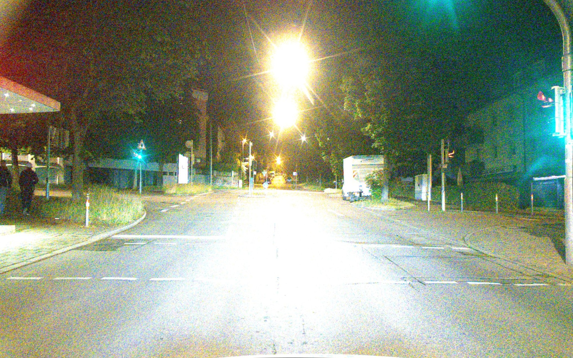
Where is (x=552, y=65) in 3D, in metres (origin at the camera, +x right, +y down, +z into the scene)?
(19.07, -7.68, 35.20)

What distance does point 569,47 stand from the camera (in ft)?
29.7

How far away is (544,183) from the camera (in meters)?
34.4

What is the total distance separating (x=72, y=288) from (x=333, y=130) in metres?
37.6

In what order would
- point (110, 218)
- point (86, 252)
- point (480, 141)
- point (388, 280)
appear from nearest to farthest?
point (388, 280) < point (86, 252) < point (110, 218) < point (480, 141)

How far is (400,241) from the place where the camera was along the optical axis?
12.4 metres

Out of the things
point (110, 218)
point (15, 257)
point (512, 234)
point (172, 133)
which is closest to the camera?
point (15, 257)

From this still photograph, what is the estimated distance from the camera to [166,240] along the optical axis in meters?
11.9

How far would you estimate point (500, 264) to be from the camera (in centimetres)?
912

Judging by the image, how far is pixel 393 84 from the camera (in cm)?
2508

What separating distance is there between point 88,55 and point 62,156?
35.5 metres

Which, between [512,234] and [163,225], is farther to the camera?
[163,225]

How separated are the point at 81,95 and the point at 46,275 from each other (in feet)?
35.7

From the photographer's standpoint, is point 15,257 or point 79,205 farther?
point 79,205

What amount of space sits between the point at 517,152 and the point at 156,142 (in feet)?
107

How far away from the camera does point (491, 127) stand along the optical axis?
140 feet

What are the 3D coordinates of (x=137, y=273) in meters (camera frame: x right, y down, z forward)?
(-2.50, 1.50, 7.81)

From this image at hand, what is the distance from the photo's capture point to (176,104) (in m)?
49.7

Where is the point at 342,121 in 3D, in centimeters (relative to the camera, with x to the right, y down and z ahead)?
(452, -453, 4224)

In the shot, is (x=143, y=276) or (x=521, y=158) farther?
(x=521, y=158)

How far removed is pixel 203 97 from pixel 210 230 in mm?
60782

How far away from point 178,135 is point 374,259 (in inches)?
1646

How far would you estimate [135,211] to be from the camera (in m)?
16.1
